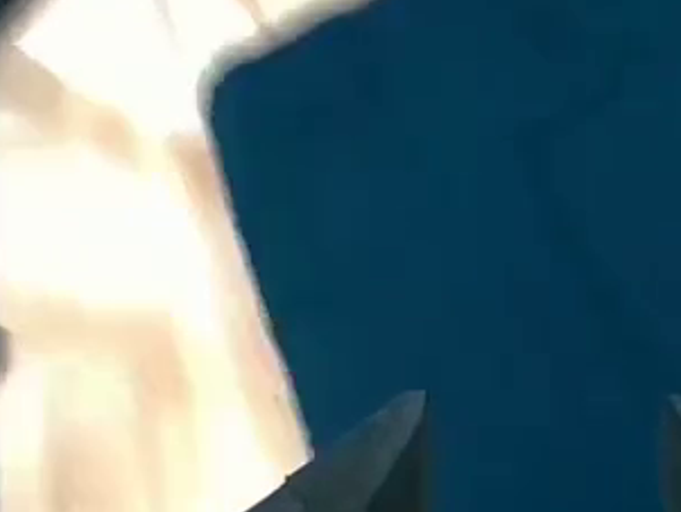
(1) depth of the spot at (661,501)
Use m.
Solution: 0.161
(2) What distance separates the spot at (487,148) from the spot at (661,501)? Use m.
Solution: 0.121
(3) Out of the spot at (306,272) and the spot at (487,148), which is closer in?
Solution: spot at (487,148)
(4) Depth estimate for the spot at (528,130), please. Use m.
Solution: 0.224
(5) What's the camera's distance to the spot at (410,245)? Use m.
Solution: 0.242
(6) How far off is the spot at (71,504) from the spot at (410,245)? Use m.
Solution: 0.190
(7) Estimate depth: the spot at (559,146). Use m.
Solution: 0.214
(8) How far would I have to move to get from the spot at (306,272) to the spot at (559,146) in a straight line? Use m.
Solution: 0.104
